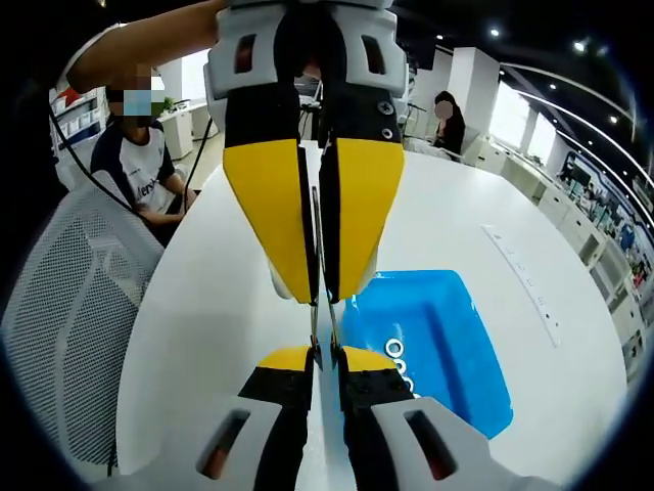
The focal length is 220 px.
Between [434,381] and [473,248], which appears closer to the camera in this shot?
[434,381]

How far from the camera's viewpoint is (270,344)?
0.587ft

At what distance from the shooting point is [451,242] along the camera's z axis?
318 mm

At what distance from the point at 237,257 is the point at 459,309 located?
0.845ft

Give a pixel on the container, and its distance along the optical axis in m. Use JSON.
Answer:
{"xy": [450, 339], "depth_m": 0.183}

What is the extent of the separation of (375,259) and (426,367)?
0.556 ft

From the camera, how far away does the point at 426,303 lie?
0.714 feet

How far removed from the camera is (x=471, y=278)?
0.263 metres

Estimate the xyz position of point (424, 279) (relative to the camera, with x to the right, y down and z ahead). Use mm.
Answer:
(93, 29, 196)

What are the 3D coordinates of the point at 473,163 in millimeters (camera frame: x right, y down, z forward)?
(2371, -1421, 2764)

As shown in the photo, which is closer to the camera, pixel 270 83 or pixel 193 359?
pixel 270 83

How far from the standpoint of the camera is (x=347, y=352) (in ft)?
0.309

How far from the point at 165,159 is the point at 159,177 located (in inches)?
2.92

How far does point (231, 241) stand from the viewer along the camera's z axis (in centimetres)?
27.1

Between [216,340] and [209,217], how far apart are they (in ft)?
0.685

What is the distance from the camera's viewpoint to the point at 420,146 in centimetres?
176.9

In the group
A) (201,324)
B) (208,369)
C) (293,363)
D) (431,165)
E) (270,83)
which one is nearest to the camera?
(270,83)

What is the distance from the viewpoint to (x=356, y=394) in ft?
0.212
